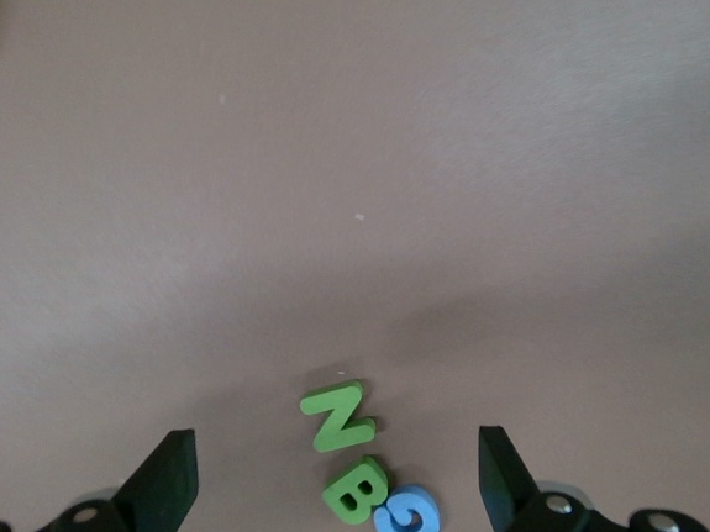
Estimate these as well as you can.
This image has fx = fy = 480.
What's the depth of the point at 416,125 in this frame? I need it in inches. 8.7
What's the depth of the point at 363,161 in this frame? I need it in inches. 8.9
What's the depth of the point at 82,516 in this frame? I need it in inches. 4.1
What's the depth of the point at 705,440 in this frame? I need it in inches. 8.6
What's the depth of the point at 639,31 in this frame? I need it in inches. 8.0
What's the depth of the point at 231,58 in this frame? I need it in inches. 9.0
